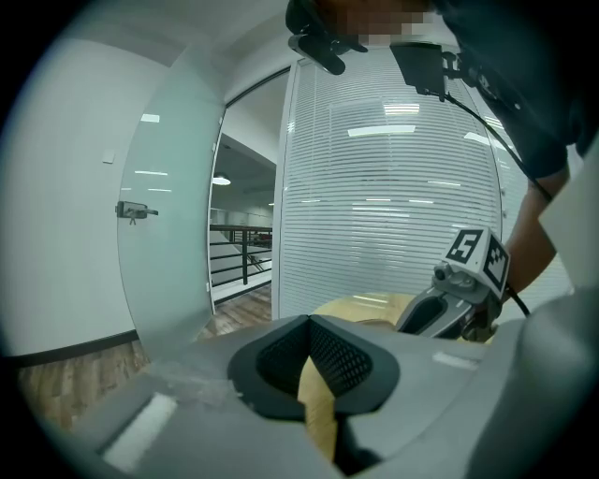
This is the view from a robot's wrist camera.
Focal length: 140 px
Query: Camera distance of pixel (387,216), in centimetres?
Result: roughly 55.1 centimetres
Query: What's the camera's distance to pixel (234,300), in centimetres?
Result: roughly 168.5 centimetres
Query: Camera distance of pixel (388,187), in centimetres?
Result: roughly 53.9 centimetres
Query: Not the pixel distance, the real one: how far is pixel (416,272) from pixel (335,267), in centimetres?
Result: roughly 36.4 centimetres
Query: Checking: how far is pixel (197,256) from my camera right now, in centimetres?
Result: roughly 108.1 centimetres
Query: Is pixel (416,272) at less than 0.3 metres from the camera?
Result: no
